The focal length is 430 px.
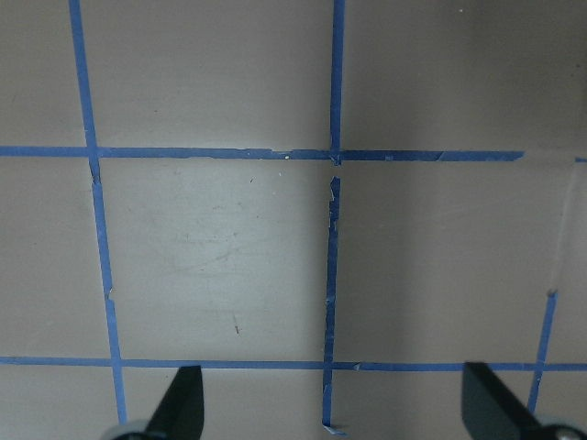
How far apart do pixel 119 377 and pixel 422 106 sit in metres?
0.441

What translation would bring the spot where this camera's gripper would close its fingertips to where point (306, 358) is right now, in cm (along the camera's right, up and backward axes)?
(0.0, -9.7, -32.0)

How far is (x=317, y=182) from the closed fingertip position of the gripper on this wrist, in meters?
0.282

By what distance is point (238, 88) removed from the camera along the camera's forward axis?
0.400 m

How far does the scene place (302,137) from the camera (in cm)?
41.2

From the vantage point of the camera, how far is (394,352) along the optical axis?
47.8 centimetres

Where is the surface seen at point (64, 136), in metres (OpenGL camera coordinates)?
(-0.225, 0.083, -0.413)

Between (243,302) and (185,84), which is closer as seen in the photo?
(185,84)

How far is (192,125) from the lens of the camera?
40.9 cm

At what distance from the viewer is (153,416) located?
115mm

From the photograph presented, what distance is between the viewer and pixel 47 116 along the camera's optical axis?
1.337 feet

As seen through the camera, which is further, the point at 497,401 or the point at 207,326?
the point at 207,326

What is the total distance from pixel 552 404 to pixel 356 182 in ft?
1.170

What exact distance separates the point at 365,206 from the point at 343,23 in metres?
0.173

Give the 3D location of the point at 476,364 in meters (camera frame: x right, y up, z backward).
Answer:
(0.060, -0.047, -0.140)

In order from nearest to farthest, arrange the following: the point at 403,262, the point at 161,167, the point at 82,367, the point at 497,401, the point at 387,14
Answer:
the point at 497,401
the point at 387,14
the point at 161,167
the point at 403,262
the point at 82,367

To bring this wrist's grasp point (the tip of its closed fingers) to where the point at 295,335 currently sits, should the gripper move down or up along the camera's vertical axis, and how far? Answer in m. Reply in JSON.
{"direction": "down", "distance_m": 0.069}

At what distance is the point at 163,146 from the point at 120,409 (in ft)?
1.041

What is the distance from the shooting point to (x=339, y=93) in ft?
1.315

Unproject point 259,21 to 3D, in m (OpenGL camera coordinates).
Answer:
(-0.033, 0.181, -0.384)

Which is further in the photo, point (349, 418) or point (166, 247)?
point (349, 418)

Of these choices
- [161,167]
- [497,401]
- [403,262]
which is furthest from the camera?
[403,262]

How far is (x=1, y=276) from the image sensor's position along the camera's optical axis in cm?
45.4

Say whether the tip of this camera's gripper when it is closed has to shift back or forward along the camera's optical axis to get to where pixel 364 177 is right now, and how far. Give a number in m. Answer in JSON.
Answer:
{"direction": "forward", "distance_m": 0.263}

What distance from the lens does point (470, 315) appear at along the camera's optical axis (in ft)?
1.524

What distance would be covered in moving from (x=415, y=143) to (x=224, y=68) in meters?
0.195

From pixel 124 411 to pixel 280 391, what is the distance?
7.35 inches
